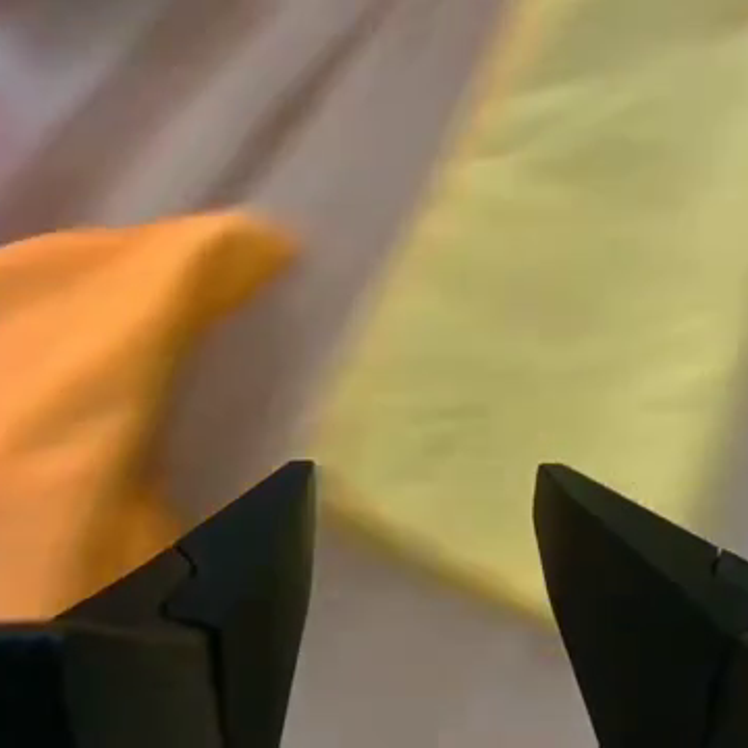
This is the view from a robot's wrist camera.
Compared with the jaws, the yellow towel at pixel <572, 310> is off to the right.
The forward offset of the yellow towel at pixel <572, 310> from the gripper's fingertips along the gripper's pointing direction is 7.3in.
